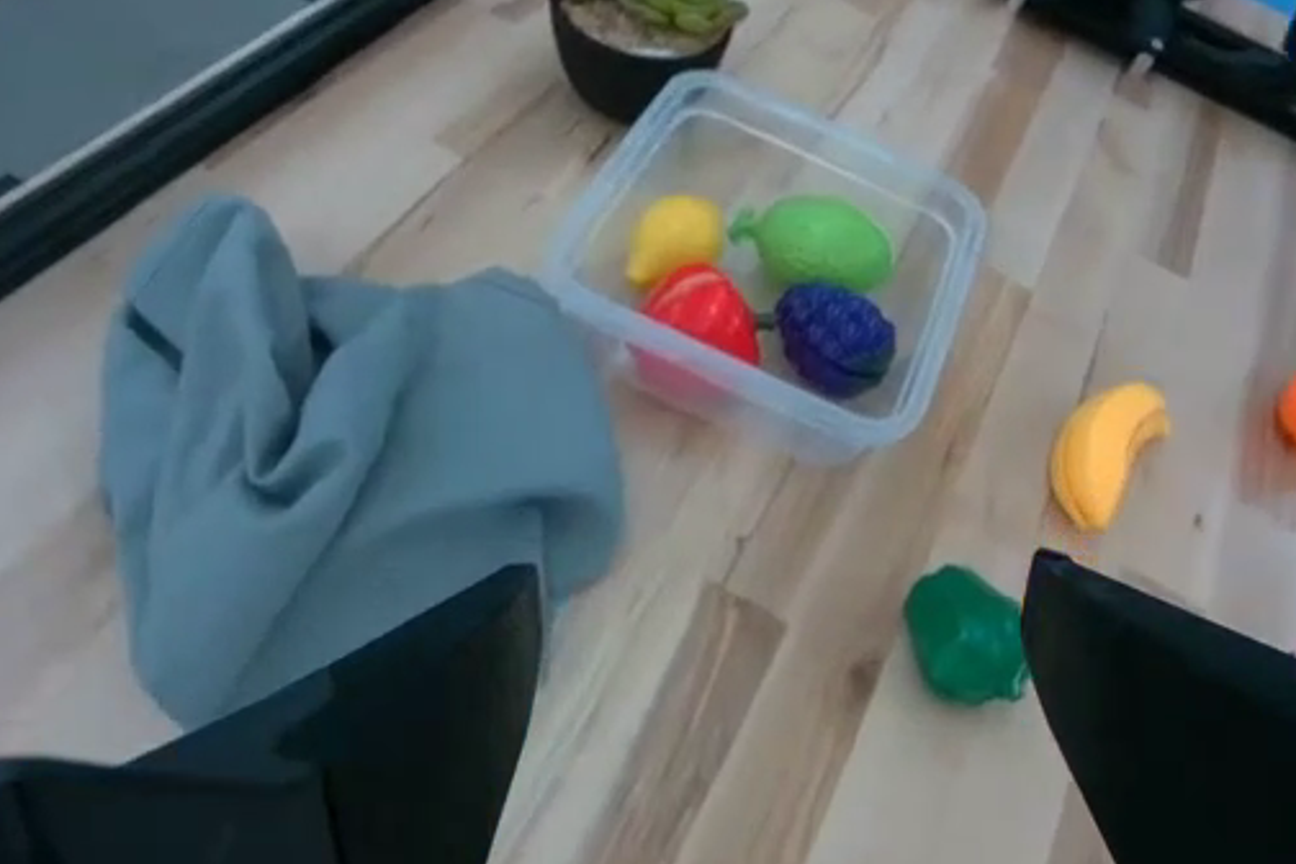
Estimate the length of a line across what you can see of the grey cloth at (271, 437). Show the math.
Real span ≈ 18.0 cm
Edges: (107, 496), (572, 331)
Apparent span = √((572 − 107)² + (496 − 331)²) = 493 px
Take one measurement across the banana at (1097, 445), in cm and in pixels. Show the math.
Real span ≈ 3.5 cm
Edges: (1064, 424), (1129, 466)
Apparent span = √((1129 − 1064)² + (466 − 424)²) = 77 px
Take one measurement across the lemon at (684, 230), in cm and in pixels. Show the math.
Real span ≈ 4.8 cm
Edges: (631, 254), (721, 215)
Apparent span = √((721 − 631)² + (254 − 215)²) = 98 px
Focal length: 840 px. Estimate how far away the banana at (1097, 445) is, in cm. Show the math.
Depth = focal length × real span / apparent span = 840 × 3.5 / 77 = 38.2 cm
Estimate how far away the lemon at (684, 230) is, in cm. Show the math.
Depth = focal length × real span / apparent span = 840 × 4.8 / 98 = 41.1 cm
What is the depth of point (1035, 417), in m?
0.439
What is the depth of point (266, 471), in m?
0.273
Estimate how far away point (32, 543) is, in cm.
30.5
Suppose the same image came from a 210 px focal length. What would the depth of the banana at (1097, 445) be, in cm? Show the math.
Depth = focal length × real span / apparent span = 210 × 3.5 / 77 = 9.5 cm
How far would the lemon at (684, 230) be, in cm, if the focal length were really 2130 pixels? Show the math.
Depth = focal length × real span / apparent span = 2130 × 4.8 / 98 = 104.3 cm
